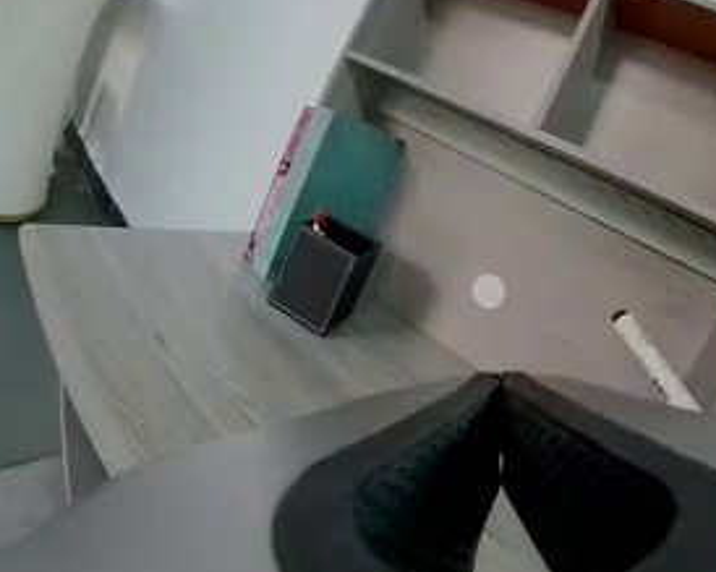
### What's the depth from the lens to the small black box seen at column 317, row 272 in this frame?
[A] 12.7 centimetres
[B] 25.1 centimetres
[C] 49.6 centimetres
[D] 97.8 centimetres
C

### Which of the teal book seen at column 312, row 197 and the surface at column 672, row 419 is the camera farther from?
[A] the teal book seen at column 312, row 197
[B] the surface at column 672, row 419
A

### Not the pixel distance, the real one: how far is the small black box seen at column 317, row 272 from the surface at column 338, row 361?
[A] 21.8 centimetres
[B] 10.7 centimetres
B

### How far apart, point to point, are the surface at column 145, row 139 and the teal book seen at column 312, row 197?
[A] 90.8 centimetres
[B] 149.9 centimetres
A

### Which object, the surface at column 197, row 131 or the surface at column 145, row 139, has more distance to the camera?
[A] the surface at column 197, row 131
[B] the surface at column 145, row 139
B

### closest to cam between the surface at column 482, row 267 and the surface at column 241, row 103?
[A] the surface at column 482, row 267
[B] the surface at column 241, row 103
A

